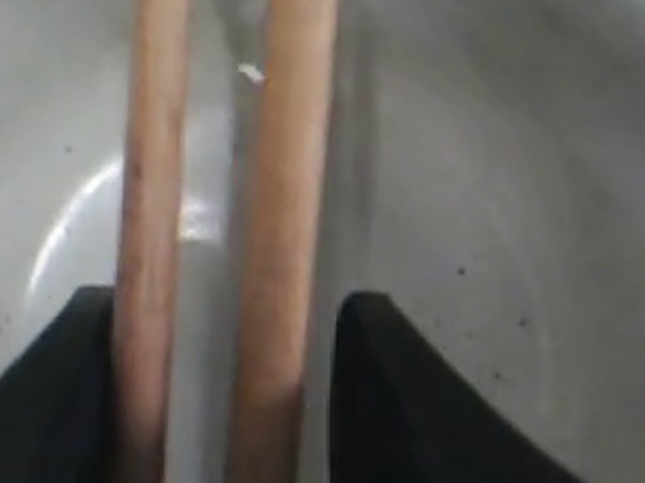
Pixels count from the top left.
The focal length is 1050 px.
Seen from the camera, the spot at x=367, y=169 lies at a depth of 15.3 centimeters.
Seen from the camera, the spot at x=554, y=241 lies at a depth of 14.6 centimeters.
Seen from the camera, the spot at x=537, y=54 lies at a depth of 13.1 centimeters.
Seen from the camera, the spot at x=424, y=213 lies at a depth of 15.3 centimeters.
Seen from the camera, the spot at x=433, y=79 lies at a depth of 14.6 centimeters.
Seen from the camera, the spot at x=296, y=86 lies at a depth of 9.9 centimeters.
